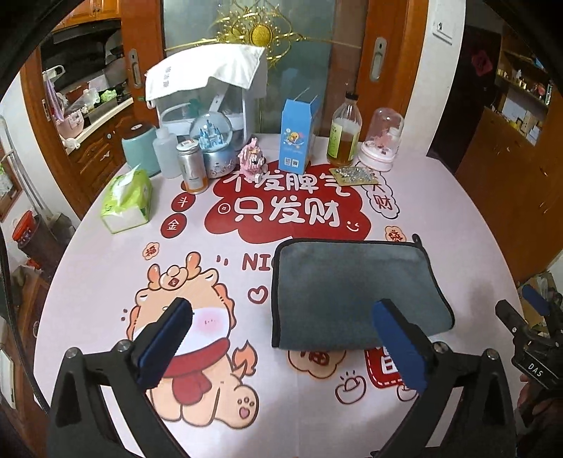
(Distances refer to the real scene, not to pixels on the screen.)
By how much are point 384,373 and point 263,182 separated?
43.9 cm

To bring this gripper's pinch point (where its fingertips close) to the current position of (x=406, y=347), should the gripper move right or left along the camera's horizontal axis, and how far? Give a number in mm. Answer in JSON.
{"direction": "right", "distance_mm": 54}

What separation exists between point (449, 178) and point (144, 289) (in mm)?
929

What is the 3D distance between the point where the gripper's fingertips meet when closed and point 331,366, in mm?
194

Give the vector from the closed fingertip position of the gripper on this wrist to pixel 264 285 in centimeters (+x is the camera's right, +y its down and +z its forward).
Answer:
(-2.4, 3.5, 19.3)

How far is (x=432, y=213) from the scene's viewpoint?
450mm

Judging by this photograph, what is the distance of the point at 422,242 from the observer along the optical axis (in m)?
0.388

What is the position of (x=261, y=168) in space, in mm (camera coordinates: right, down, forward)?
(-43, -164, 485)

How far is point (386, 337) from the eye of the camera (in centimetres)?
9.1

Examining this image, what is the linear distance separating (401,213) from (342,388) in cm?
38.5

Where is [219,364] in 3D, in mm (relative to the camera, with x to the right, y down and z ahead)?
(-80, 166, 246)

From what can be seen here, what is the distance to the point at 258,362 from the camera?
0.251m

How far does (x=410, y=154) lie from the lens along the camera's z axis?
63.9 cm

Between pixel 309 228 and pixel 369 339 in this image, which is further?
pixel 309 228

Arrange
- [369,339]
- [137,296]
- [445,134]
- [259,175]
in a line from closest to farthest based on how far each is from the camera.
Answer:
[369,339] < [137,296] < [259,175] < [445,134]

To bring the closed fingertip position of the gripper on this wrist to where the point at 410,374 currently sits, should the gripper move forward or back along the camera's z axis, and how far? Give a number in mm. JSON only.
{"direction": "back", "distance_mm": 67}

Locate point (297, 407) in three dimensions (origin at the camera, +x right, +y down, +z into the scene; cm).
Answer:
(2.3, 21.3, 21.4)

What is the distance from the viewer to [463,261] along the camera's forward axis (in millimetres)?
358

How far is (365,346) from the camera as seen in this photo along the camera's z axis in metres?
0.251

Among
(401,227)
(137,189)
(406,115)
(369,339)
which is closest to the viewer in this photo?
(369,339)

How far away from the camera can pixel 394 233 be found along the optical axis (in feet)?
1.314

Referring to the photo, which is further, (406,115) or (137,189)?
(406,115)

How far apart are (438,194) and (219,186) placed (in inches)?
23.92

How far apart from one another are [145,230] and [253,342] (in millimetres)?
305

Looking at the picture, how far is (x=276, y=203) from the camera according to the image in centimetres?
43.7

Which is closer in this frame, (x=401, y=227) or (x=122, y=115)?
(x=401, y=227)

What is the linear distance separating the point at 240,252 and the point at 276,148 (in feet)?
1.178
